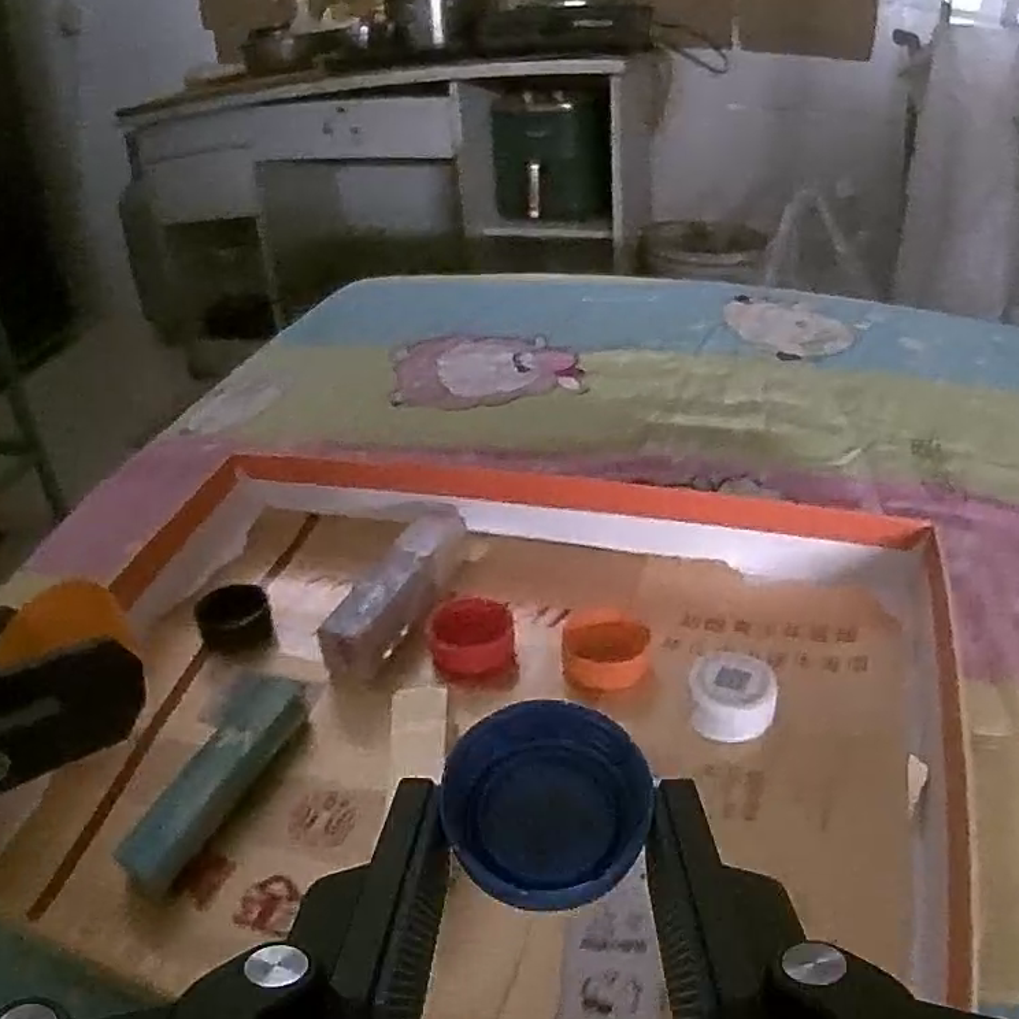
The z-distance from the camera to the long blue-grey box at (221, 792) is 0.239 m.
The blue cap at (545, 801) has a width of 0.029 m.
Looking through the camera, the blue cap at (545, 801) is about 0.119 m away.
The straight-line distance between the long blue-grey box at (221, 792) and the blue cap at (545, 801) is 0.159 m.
